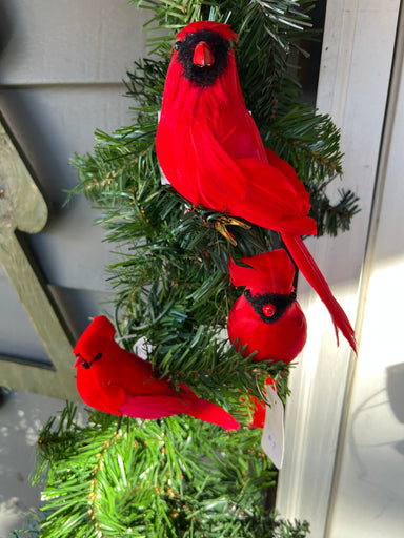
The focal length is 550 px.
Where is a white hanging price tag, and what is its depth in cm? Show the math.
Location: (274, 428)
Edge pixels: (269, 385), (277, 468)
Size in the image = sqrt((277 - 269)^2 + (468 - 385)^2) = 83 px
Physical size: about 5.1 cm
Depth = focal length * physical size / size in the image = 550 * 5.1 / 83 = 33.8 cm
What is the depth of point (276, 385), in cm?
32.9
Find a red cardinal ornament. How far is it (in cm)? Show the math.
Location: (231, 150)
Edge pixels: (178, 34), (355, 349)
Size in the image = sqrt((355 - 178)^2 + (349 - 34)^2) = 361 px
Physical size: about 17.3 cm
Depth = focal length * physical size / size in the image = 550 * 17.3 / 361 = 26.4 cm
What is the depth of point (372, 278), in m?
0.44
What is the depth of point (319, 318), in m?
0.47
